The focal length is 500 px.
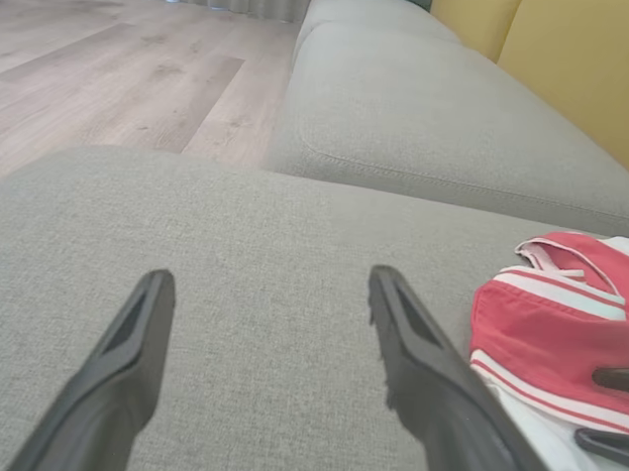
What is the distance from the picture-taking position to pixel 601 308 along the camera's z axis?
0.994ft

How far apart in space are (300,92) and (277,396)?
731 mm

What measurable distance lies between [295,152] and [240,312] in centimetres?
42.5

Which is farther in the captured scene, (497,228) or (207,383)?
(497,228)

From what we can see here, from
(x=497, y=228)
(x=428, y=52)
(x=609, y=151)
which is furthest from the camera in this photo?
(x=428, y=52)

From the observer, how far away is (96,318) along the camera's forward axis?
262 mm

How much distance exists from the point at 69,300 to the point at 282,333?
0.12 m

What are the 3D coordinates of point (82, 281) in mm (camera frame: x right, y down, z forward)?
(-139, 28, 285)

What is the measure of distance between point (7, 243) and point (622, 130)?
982 millimetres

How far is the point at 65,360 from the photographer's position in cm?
23.5

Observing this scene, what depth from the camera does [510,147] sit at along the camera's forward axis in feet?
2.40

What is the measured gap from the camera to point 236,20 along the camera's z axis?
317.1 centimetres

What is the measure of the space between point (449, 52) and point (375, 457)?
1.25 m

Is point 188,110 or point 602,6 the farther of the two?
point 188,110

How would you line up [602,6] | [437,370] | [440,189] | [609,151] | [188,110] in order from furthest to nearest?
[188,110]
[602,6]
[609,151]
[440,189]
[437,370]

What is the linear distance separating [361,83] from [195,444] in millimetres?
755

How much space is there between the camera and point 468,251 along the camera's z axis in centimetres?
40.1

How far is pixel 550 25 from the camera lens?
128.3cm

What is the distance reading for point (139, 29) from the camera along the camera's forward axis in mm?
2476

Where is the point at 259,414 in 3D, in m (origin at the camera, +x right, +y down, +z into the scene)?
(-0.026, 0.085, 0.232)

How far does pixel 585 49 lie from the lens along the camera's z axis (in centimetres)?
110.3

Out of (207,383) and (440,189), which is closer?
(207,383)

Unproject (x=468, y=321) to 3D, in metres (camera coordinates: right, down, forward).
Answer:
(0.094, 0.053, 0.313)
